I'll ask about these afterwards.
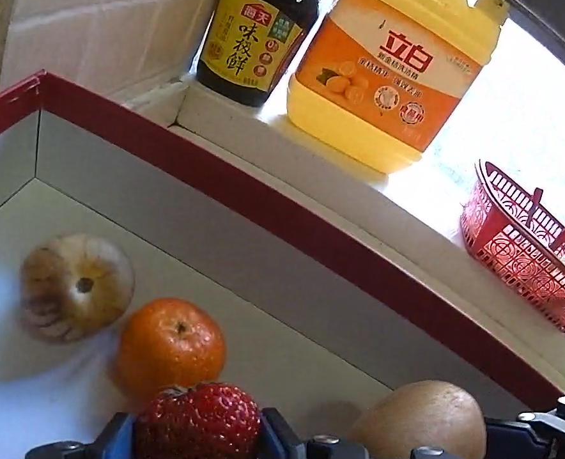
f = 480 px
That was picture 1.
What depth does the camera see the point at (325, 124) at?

436 mm

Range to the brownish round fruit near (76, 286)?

158 mm

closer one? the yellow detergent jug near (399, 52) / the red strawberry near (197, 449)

the red strawberry

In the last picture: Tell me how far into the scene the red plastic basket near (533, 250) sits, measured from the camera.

398 mm

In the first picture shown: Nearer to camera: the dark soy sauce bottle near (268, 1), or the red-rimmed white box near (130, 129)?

the red-rimmed white box

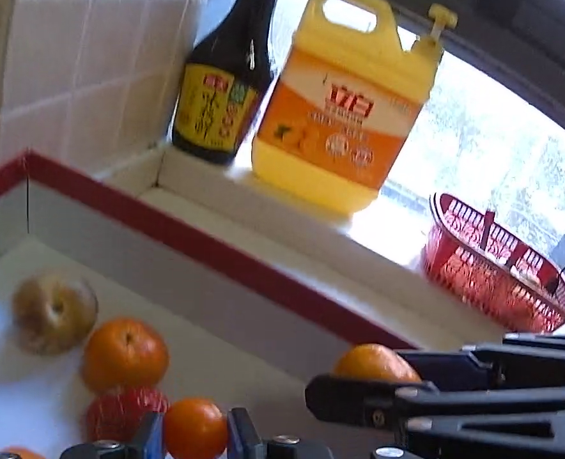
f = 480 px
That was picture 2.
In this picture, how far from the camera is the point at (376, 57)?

427 mm

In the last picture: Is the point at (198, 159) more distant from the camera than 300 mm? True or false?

true

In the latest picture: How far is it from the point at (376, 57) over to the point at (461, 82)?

140 mm

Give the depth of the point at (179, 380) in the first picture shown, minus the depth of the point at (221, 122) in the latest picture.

-307 mm

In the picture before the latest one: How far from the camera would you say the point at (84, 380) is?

170 mm

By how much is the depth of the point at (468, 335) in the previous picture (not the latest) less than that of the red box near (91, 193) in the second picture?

51 mm

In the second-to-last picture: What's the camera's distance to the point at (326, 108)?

424 mm

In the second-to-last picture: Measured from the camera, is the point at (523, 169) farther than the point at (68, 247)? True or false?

true

